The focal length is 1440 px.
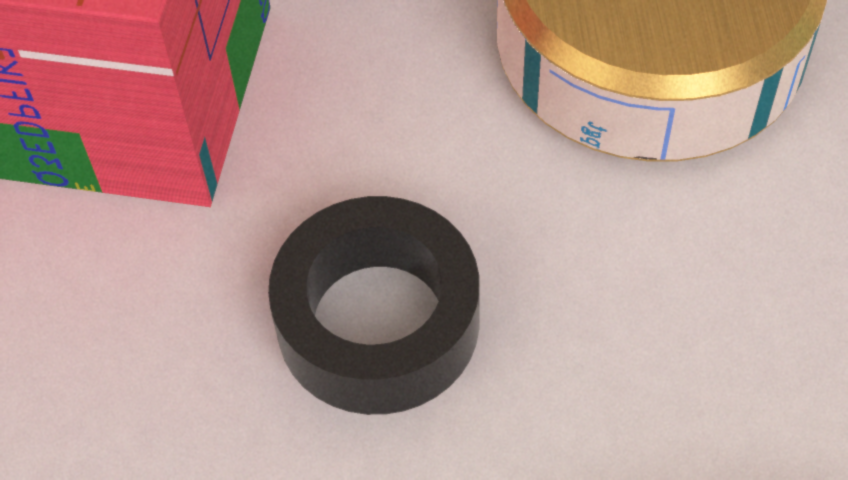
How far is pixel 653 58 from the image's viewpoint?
35.3cm

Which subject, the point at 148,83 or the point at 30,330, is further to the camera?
the point at 30,330

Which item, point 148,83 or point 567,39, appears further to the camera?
point 567,39

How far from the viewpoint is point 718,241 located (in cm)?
36.6

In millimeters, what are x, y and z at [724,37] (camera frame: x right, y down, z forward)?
(74, -50, 356)

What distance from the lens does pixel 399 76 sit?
39.7 cm

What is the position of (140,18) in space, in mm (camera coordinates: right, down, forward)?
(-62, -48, 313)

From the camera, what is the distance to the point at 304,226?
1.147ft

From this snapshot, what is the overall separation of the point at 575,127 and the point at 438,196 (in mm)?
40

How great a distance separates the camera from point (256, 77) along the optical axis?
15.67 inches

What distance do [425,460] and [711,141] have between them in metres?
0.11

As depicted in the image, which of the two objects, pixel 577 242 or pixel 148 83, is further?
pixel 577 242

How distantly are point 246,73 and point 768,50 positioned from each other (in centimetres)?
13.9

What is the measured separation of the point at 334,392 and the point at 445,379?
1.04 inches

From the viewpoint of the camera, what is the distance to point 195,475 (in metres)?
0.34

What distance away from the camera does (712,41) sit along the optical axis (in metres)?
0.36

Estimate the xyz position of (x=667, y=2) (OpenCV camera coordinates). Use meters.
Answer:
(0.061, -0.060, 0.363)

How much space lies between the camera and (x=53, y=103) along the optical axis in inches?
13.64

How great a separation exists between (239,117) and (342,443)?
0.331ft

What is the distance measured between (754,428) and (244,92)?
162 millimetres

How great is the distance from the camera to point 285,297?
0.34 meters
